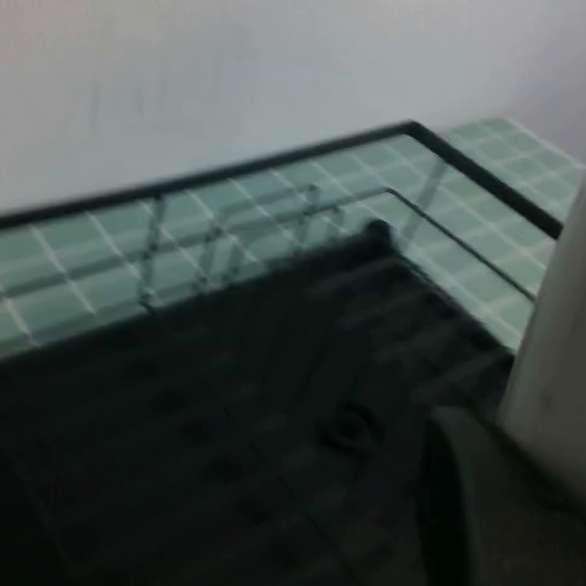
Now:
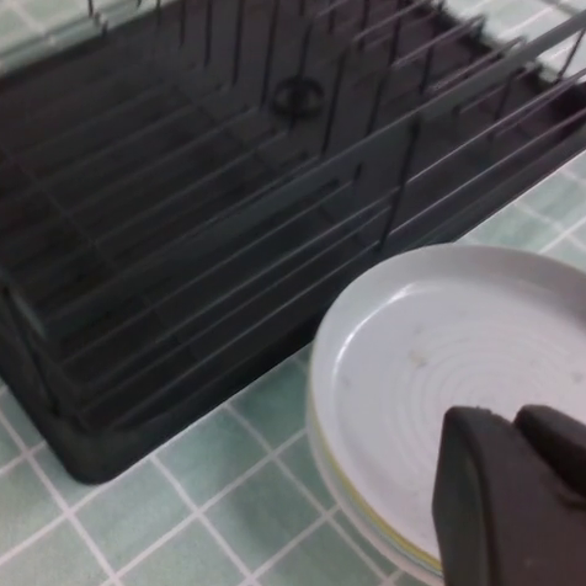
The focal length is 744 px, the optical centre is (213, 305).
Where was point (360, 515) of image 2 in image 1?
out of view
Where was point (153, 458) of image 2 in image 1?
out of view
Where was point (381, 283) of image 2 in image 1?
out of view
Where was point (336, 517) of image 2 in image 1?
out of view
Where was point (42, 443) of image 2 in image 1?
out of view
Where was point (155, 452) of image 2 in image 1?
out of view
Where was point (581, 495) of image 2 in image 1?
on the gripper
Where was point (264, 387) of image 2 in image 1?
out of view
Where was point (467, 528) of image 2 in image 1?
on the gripper
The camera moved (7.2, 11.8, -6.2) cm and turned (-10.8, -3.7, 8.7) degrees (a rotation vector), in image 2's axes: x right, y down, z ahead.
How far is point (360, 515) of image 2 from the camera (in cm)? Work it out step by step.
In image 1: out of view, so can't triangulate
Depth by eye ≈ 31.0 cm
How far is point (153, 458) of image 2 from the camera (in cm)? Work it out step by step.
In image 1: out of view, so can't triangulate
Depth by eye ≈ 36.0 cm
